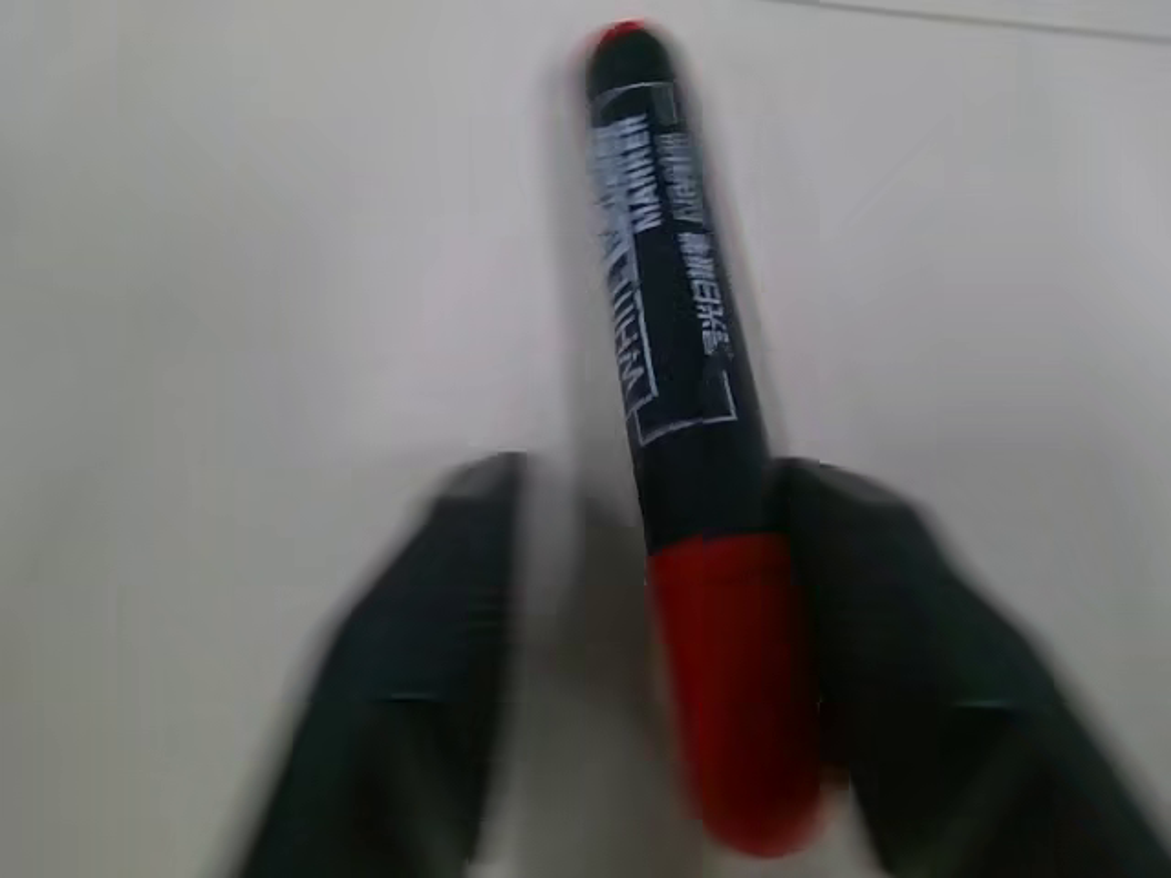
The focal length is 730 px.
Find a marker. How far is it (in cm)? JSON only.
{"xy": [729, 621], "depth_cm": 8.4}
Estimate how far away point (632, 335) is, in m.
0.102
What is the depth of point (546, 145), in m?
0.129
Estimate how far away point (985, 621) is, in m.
0.067
